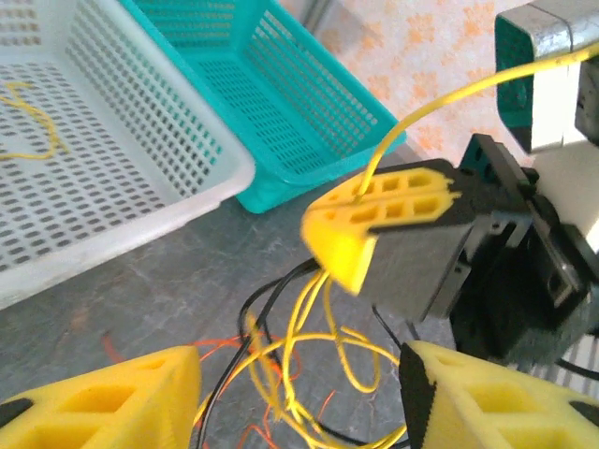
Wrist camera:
(1) 0.27 m — is point (472,25) closer than that to the camera? Return JSON.
Solution: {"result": false}
(2) 0.2 m — is point (339,303) closer than that to the camera? Return JSON.
Solution: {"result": false}
(3) 0.095 m — is point (577,147) closer than that to the camera? Return JSON.
Solution: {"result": false}
(4) 0.28 m — is point (538,290) closer than that to the camera? Return JSON.
Solution: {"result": true}
